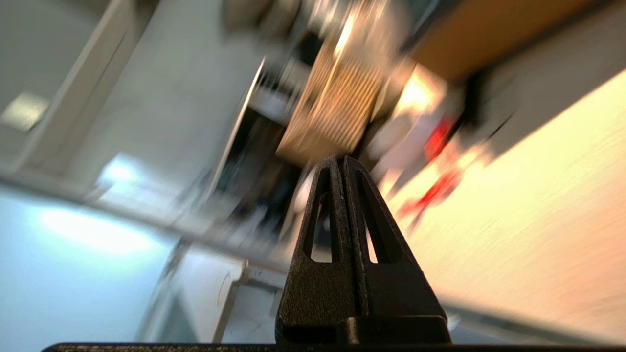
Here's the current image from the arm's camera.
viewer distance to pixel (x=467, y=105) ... 22.1 in
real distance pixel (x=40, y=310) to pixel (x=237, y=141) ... 25.0 in
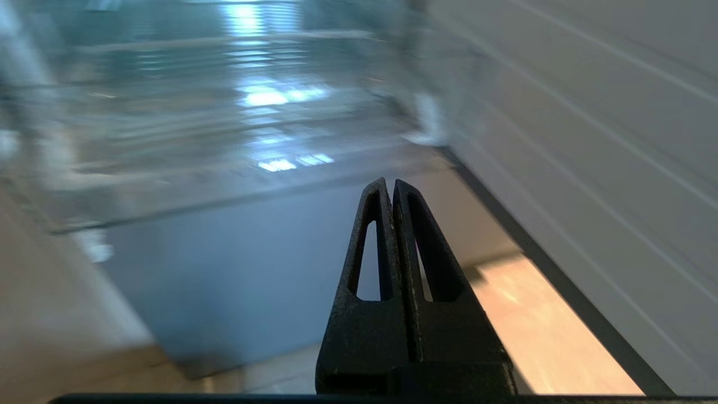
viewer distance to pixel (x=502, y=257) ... 55.0 in
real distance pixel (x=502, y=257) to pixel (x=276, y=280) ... 34.8 in
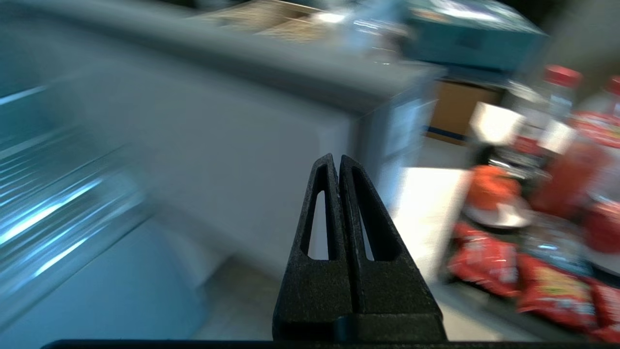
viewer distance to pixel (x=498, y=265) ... 18.1 in
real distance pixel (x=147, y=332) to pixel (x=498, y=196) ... 41.2 in
